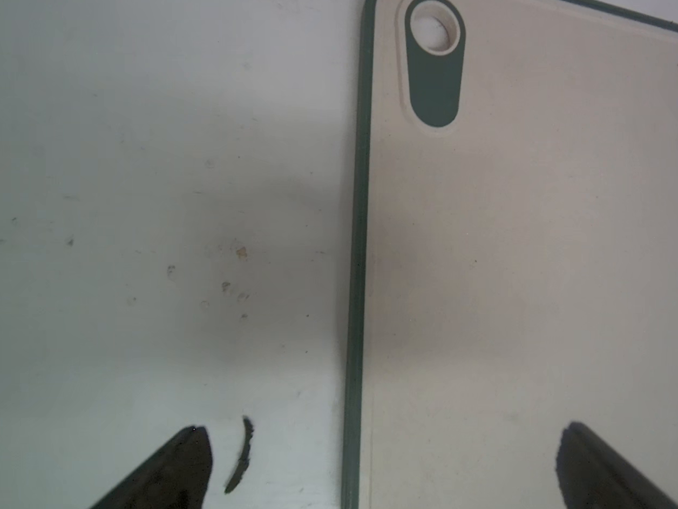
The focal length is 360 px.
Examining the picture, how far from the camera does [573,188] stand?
0.588ft

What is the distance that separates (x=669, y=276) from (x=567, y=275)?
0.07m

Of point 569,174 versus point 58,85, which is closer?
point 58,85

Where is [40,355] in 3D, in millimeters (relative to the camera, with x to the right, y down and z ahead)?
(-107, 34, 149)

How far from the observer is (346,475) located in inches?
6.23

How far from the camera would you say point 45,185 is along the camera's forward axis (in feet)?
0.50

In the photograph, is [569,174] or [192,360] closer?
[192,360]

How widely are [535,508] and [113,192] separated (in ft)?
0.74

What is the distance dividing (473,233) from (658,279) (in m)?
0.12

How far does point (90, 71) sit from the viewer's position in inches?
6.23

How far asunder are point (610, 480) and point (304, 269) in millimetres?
122

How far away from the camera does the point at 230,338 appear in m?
0.16

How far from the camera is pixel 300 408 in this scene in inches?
6.22

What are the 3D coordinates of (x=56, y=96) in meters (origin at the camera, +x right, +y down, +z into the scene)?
(-0.110, -0.059, 0.156)

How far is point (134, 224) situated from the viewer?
156 mm

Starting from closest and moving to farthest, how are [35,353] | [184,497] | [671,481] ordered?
[184,497] < [35,353] < [671,481]

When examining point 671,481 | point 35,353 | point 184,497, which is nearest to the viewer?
point 184,497

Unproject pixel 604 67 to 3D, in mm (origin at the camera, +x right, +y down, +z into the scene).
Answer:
(155, -102, 188)

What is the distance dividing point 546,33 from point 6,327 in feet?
0.90

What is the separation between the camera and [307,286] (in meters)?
0.16

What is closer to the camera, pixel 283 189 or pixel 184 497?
pixel 184 497

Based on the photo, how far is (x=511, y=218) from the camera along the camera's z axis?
0.17 m
